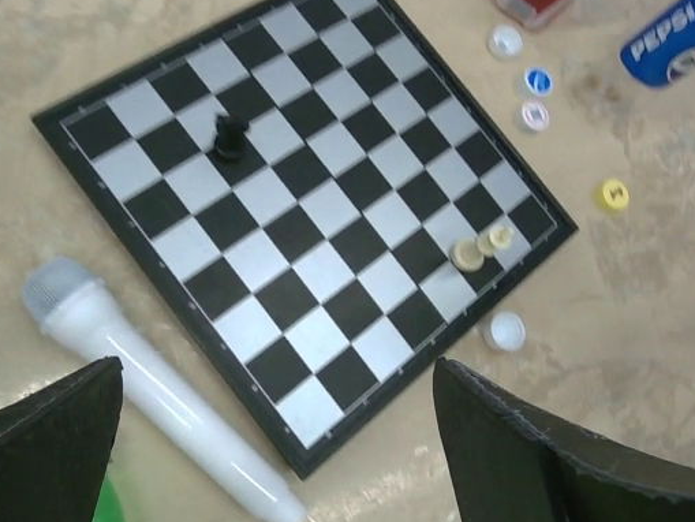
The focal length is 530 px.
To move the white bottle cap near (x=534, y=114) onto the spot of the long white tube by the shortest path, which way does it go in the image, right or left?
left
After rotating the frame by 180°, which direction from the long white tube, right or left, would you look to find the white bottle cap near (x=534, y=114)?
left
